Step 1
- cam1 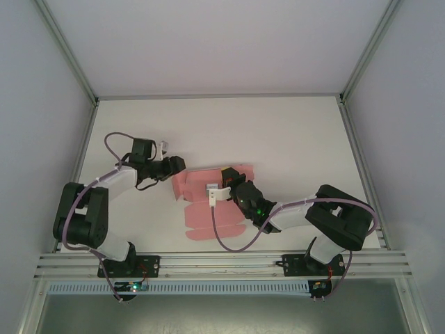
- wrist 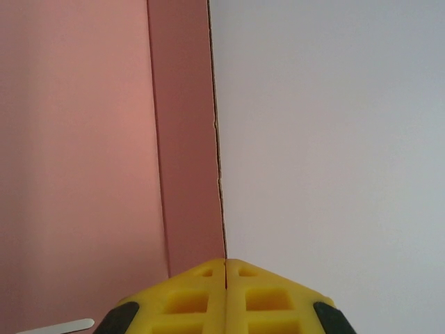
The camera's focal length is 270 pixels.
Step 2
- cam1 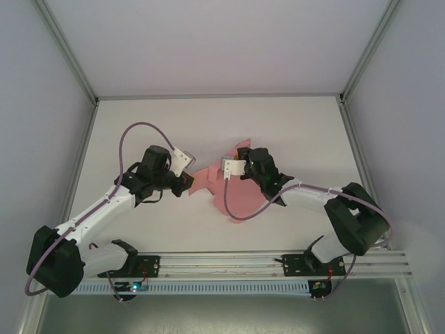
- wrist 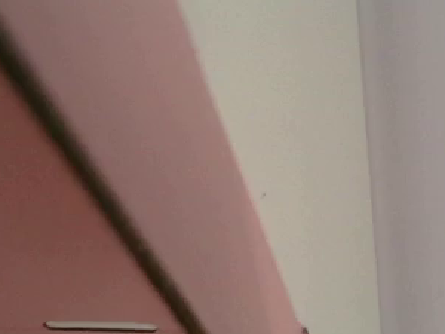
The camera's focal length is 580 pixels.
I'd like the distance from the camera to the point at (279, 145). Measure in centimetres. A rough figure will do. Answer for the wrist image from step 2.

approx. 35 centimetres

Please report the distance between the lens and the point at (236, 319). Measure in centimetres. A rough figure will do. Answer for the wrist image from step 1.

approx. 6 centimetres

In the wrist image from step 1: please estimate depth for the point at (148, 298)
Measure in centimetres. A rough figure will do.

approx. 7 centimetres

